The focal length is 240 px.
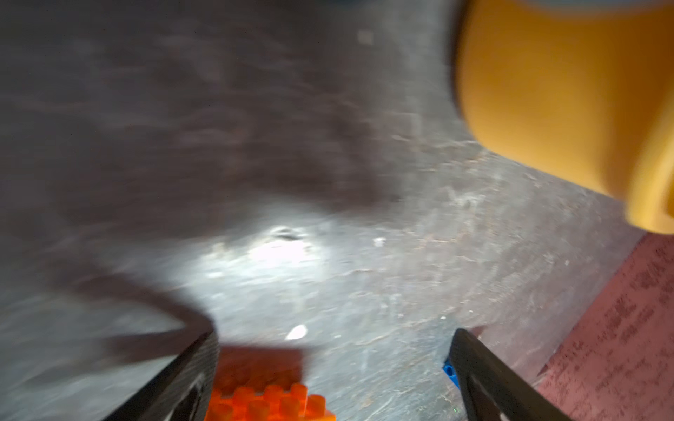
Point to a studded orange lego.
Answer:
(269, 401)

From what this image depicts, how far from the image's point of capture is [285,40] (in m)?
0.068

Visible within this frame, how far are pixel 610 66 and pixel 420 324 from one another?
0.164 m

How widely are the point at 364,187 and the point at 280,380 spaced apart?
108mm

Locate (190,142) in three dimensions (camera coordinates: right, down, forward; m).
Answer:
(-0.041, -0.018, 0.068)

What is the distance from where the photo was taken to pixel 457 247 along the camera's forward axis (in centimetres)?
15.3

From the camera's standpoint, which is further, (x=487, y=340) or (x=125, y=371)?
(x=487, y=340)

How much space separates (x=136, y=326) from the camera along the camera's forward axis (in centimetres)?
8.2

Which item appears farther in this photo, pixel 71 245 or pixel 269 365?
pixel 269 365

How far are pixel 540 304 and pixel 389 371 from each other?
239mm

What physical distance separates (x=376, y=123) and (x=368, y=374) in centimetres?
16.2

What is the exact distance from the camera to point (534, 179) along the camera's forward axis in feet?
0.534

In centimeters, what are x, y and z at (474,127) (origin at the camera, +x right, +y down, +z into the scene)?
(5.8, -3.1, 9.8)

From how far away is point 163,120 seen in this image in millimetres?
63

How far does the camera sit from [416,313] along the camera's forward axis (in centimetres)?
16.5

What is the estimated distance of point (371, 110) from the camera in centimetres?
8.8

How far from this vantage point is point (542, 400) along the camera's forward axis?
61 millimetres

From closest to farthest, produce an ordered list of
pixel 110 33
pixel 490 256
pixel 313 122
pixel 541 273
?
pixel 110 33
pixel 313 122
pixel 490 256
pixel 541 273
